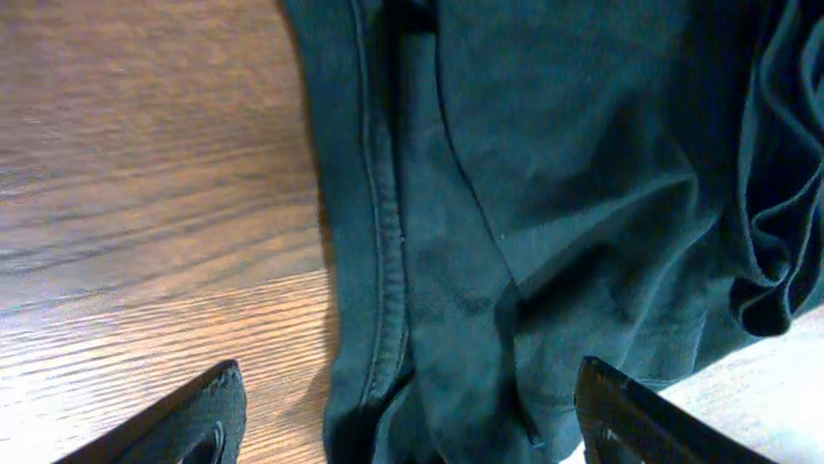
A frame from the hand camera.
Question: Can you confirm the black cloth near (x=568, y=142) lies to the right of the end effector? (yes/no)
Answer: Yes

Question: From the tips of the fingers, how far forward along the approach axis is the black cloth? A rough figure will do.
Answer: Around 0.07m

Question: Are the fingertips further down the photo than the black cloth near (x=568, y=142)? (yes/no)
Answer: Yes

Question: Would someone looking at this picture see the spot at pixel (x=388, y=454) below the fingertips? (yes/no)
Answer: Yes

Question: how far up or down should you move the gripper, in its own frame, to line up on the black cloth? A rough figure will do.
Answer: Up: 0.04m

